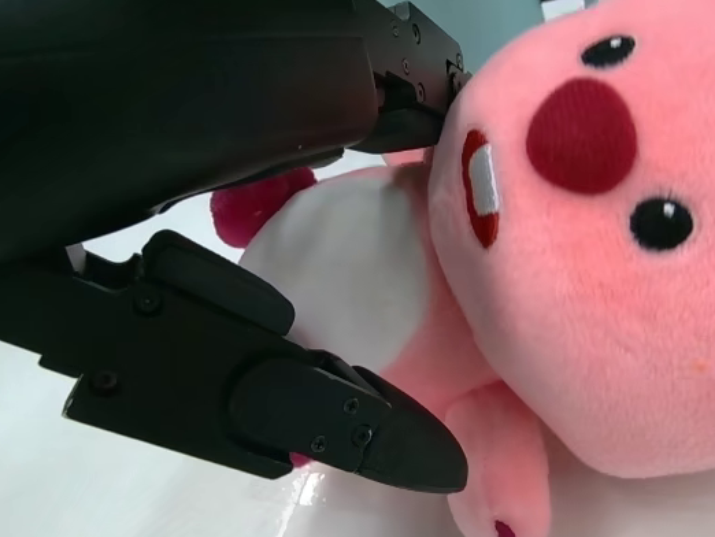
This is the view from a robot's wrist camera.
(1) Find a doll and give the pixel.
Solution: (626, 263)
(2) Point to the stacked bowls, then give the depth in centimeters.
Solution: not in view
